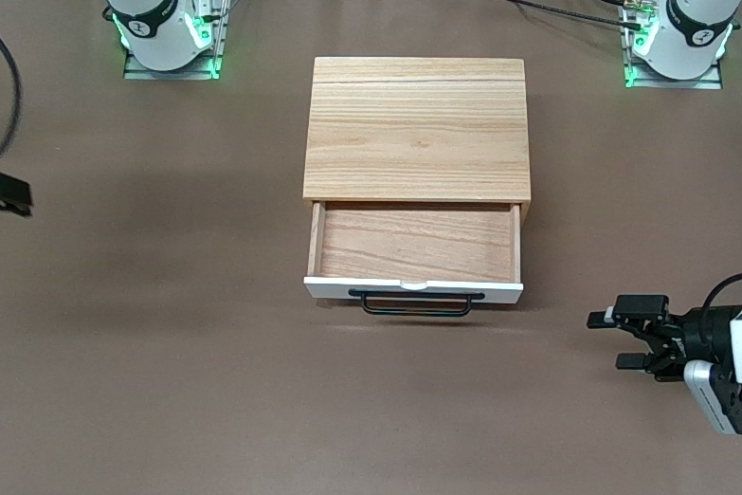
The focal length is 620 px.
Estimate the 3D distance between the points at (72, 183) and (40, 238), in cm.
12.1
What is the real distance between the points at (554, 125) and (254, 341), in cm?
71.4
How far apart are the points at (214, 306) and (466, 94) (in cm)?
57.3
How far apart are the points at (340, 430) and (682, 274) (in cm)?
67.2
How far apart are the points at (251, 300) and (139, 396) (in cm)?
24.7
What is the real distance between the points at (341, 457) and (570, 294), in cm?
49.1
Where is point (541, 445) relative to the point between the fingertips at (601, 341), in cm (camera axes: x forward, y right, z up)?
23.4, -3.0, -19.2
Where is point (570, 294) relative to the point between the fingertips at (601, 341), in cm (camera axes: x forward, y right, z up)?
31.9, 3.9, 5.8
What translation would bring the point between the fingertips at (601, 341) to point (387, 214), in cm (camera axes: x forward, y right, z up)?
22.7, -28.7, 19.1
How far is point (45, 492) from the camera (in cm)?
100.3
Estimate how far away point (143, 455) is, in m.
1.021
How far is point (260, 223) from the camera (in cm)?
116.3
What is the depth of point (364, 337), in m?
1.092
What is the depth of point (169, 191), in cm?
118.6
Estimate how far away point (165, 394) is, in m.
1.056
